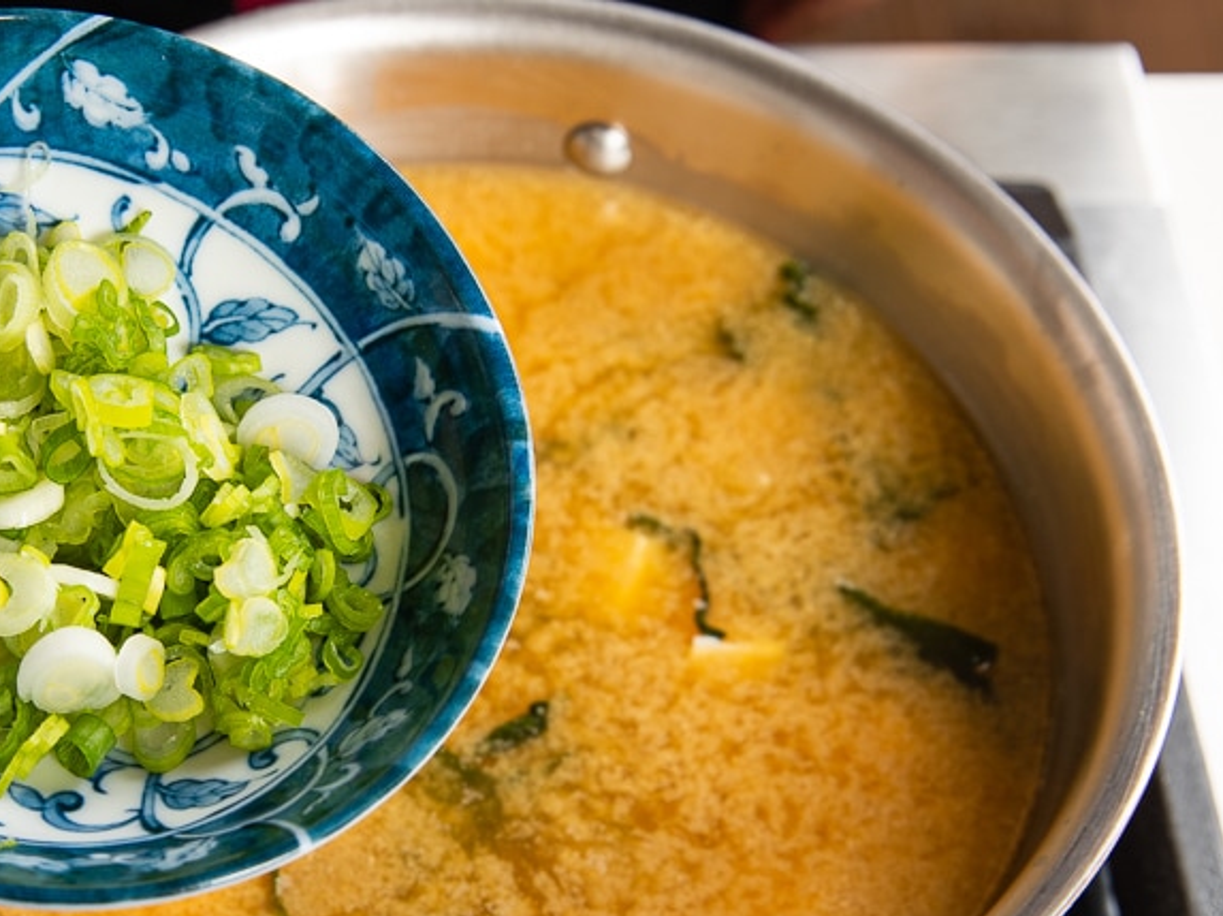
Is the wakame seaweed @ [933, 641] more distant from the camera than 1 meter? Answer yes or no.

No.

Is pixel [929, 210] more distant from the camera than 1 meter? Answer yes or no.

No.

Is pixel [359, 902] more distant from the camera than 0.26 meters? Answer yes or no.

Yes.

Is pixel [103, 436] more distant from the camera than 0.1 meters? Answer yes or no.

Yes.

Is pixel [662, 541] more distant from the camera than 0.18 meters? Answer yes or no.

Yes.

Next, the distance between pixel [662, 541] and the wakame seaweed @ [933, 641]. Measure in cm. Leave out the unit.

5.3

